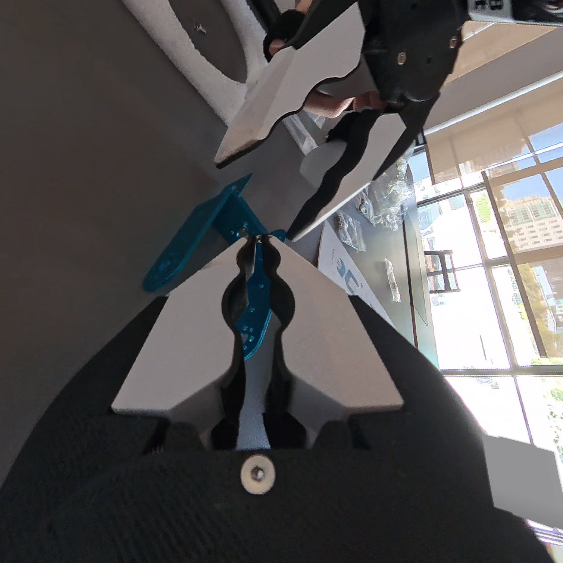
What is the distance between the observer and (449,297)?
371.8 centimetres

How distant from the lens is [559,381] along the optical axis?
2863 millimetres

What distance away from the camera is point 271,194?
0.230 metres

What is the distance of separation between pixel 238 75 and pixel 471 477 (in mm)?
267

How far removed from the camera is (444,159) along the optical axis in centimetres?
454.0

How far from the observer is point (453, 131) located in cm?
464.2

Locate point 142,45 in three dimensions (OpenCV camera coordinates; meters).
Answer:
(-0.076, -0.129, 0.151)

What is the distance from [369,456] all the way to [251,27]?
0.972 ft

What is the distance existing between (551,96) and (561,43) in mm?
867

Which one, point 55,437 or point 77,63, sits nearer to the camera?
point 55,437

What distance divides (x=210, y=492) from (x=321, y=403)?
0.028 m

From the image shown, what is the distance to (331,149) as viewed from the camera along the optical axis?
211mm

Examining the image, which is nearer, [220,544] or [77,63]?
[220,544]

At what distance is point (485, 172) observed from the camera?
4.091 metres

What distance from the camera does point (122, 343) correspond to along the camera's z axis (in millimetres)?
78

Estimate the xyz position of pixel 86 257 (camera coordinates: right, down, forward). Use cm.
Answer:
(-7.5, -1.0, 11.0)
